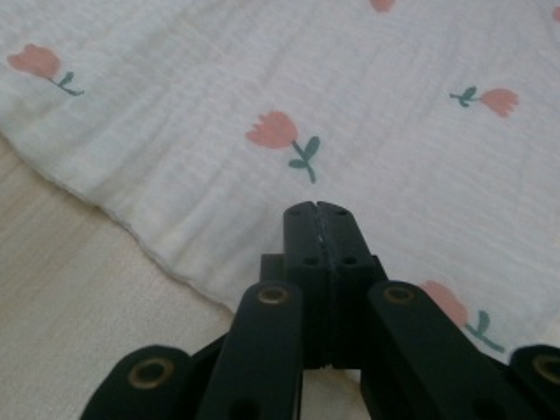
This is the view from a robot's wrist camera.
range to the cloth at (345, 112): 144 mm
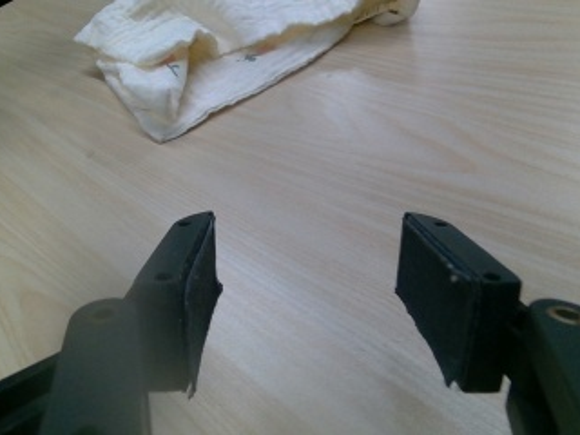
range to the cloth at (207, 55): 283 mm
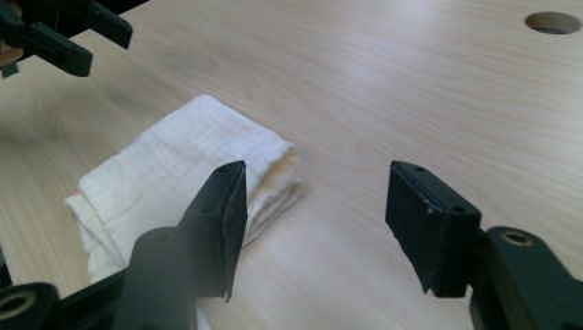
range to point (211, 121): 247 mm
